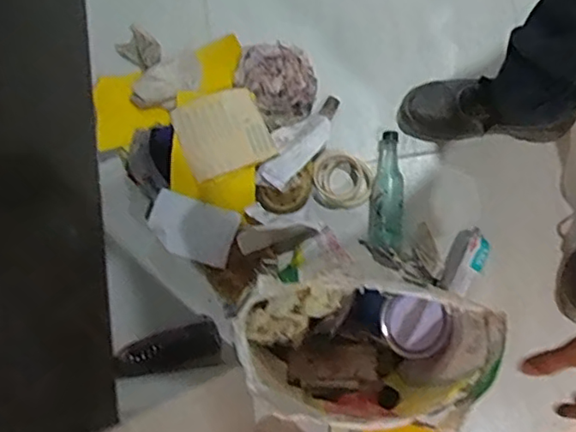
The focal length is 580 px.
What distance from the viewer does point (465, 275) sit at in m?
1.022

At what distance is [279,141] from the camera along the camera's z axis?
44.09 inches

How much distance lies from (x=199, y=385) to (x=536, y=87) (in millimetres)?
759

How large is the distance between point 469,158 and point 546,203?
0.165 meters

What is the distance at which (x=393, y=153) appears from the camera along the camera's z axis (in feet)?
3.557

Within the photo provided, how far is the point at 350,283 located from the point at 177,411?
21.08 inches

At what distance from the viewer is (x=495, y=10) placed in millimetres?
1162

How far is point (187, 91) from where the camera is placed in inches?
45.28

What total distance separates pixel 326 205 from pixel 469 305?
0.509 metres

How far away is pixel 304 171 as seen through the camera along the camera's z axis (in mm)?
1067

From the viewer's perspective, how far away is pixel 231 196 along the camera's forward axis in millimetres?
1079

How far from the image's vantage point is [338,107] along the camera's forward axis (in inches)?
44.02

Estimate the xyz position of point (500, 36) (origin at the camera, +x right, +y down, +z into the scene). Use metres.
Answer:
(0.420, -0.355, 1.139)

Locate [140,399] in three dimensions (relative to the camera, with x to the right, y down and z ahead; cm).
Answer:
(-25.9, 32.2, 100.9)

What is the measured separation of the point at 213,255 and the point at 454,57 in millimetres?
610

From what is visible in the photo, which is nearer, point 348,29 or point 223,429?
point 223,429

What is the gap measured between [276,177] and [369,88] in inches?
10.48

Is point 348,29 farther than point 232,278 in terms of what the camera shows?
Yes

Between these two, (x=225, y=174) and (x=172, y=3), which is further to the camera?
(x=172, y=3)

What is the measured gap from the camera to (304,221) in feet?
3.485

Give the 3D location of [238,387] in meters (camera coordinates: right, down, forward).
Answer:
(-0.090, 0.314, 1.056)
